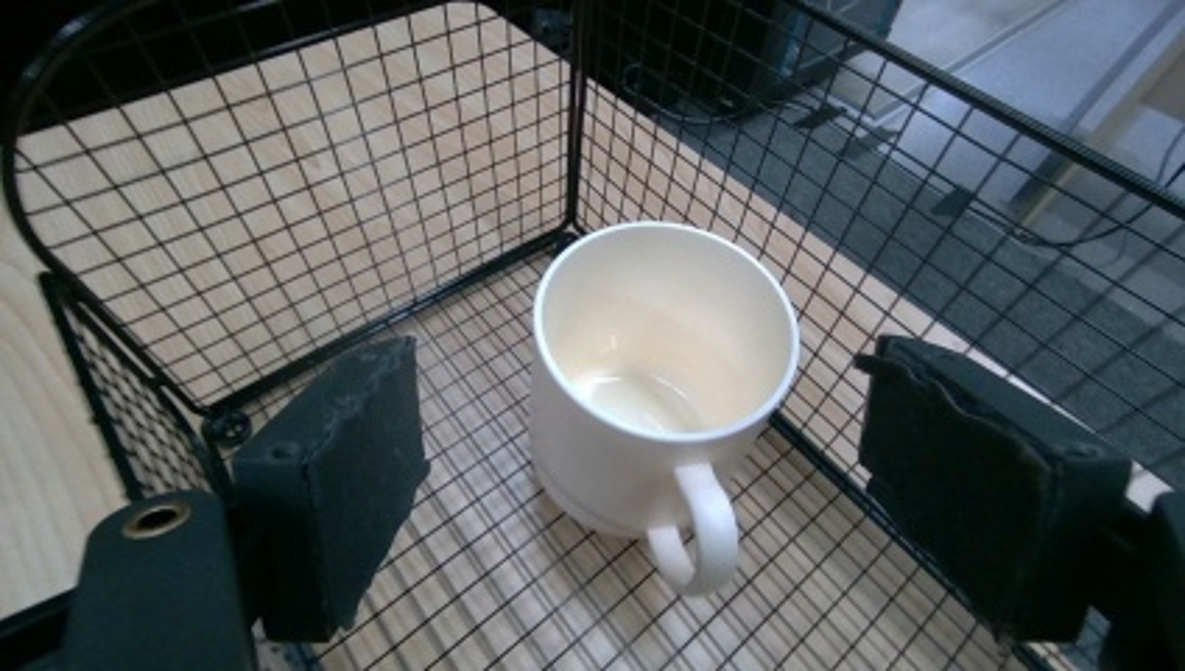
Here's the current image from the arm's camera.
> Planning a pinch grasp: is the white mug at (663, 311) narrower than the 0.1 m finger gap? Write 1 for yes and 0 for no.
1
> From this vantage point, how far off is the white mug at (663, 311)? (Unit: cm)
23.7
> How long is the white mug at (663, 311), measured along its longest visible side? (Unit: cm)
11.0
